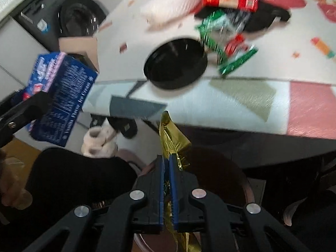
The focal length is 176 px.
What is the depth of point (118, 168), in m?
0.567
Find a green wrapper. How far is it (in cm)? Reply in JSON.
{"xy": [224, 32], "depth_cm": 20.2}
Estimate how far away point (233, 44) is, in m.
0.204
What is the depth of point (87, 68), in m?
0.148
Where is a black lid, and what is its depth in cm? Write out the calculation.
Pixel: (176, 63)
Edge pixels: (146, 77), (205, 52)
Apparent size = √((205 - 146)² + (77 - 52)²) = 64 px
Actual size ≈ 9.0 cm
Depth = focal length × actual size / apparent size = 176 × 9.0 / 64 = 24.8 cm
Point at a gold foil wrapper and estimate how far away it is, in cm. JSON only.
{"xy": [173, 140], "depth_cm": 14.8}
